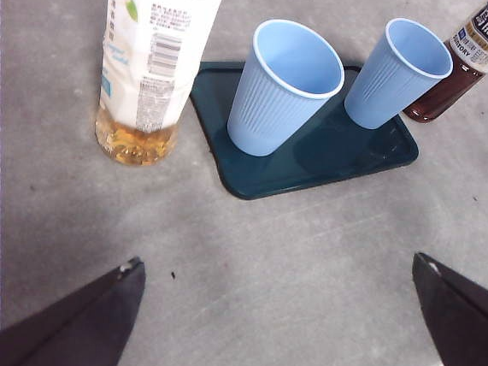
> Quick check: fingertips to the tray at column 331, row 149, along the approach axis, how far (metres)?
Ignoring sideways offset, the tray at column 331, row 149 is ahead of the fingertips along the gripper's pointing direction by 0.315 m.
> State whether the tray at column 331, row 149 appears left or right of the gripper.
With the gripper as reference, the tray at column 331, row 149 sits to the right.
